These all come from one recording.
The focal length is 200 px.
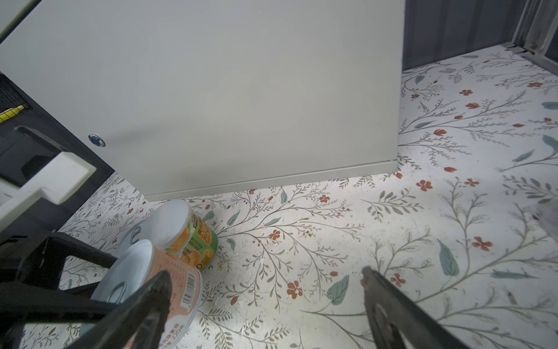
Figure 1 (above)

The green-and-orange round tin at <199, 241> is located 21.3 centimetres from the end effector's fingertips.
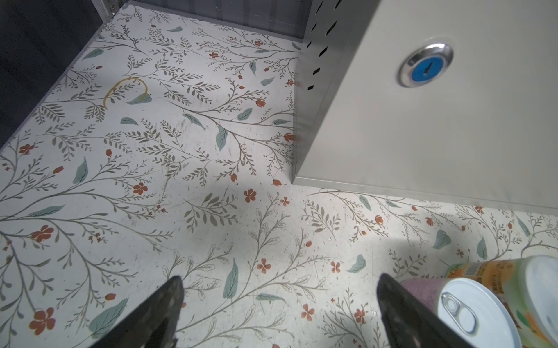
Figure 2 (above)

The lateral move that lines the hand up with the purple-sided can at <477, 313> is 17.4 centimetres right.
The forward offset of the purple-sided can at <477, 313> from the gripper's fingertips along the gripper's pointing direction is 3.8 centimetres.
